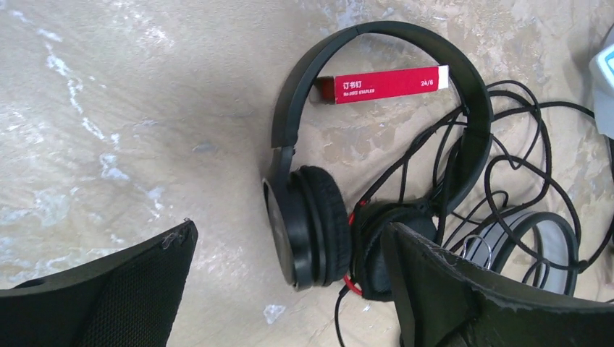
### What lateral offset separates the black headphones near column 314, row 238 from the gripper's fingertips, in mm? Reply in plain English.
About 9 mm to the right.

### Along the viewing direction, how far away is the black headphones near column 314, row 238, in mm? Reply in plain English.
Maybe 156 mm.

